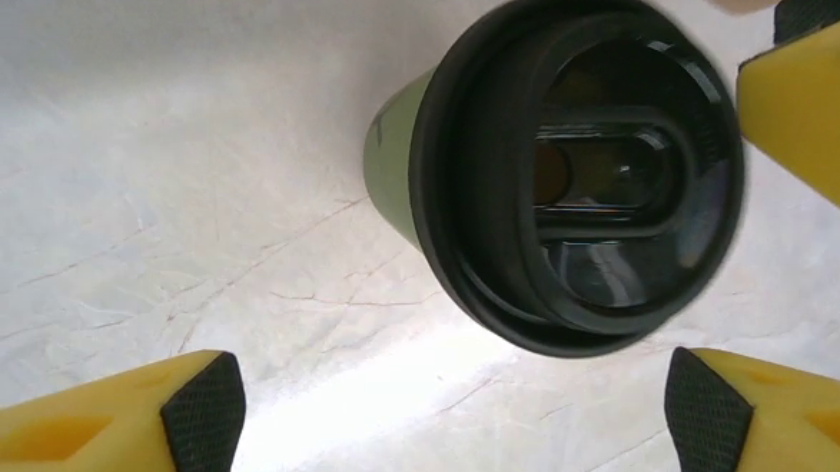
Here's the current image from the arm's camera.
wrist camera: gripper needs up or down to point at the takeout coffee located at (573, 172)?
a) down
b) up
b

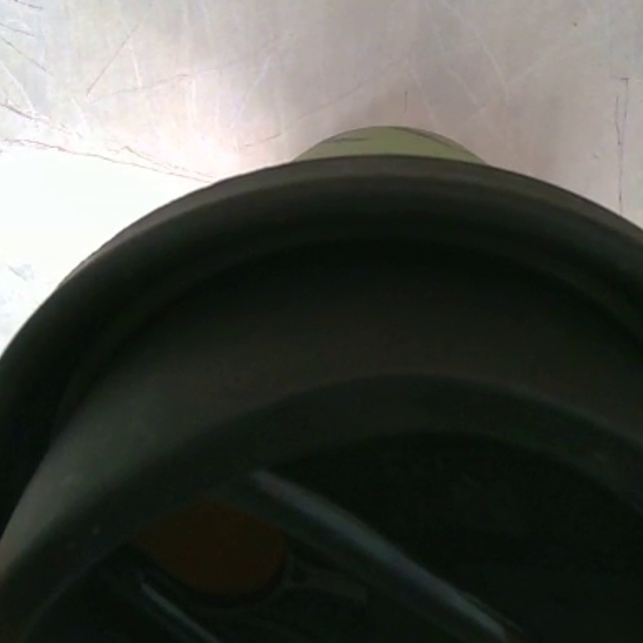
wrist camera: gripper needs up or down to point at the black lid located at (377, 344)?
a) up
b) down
a

